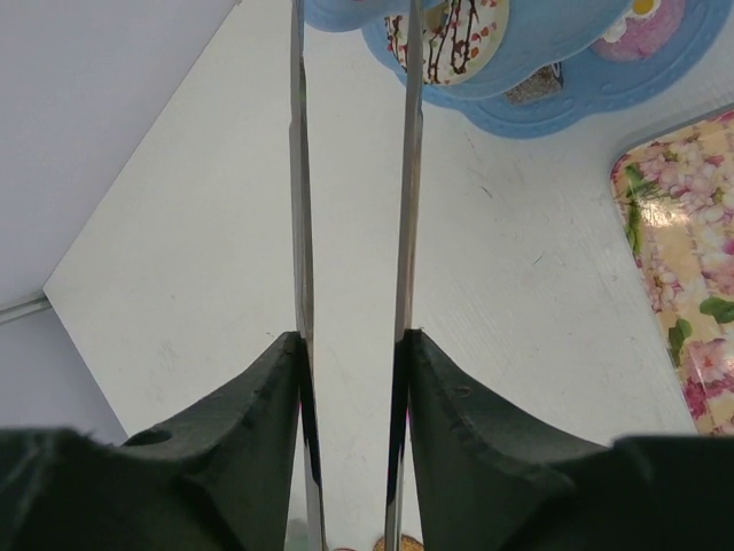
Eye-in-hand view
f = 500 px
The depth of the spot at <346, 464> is 59.4cm.
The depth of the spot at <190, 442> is 6.6cm.
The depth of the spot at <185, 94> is 55.1cm.
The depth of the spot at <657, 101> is 32.4cm.
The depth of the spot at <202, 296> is 64.4cm.
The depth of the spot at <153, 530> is 4.4cm.
